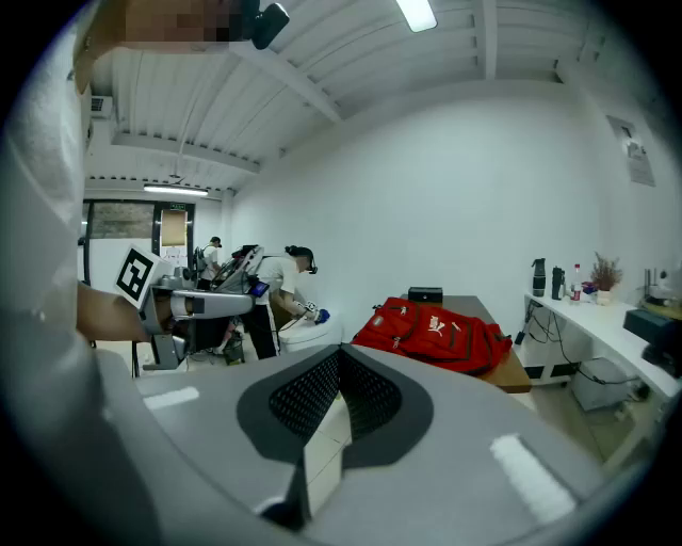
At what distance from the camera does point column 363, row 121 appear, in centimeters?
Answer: Roughly 133.9 cm
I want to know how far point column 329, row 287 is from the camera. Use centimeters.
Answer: Roughly 175.0 cm
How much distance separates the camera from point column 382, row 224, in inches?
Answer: Roughly 53.9 in
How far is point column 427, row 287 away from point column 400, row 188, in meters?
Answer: Roughly 0.851 m
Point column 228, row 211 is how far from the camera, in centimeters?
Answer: Roughly 311.5 cm
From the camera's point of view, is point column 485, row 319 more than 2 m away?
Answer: No
